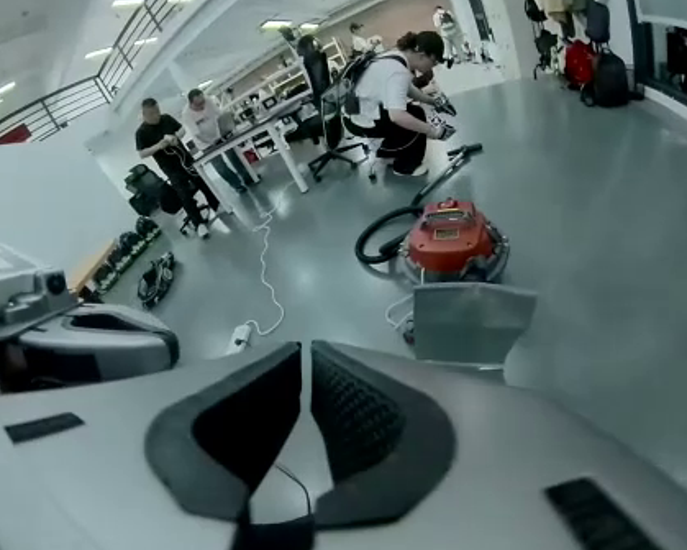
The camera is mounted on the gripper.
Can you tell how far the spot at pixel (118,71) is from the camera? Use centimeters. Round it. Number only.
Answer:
289
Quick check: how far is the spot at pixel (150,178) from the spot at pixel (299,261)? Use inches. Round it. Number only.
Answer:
106
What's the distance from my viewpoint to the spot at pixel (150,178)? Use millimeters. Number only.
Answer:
2496
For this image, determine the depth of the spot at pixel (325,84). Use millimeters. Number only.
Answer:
1751
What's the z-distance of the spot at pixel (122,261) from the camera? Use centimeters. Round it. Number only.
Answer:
288
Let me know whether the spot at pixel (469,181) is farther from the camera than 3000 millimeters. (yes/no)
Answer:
no
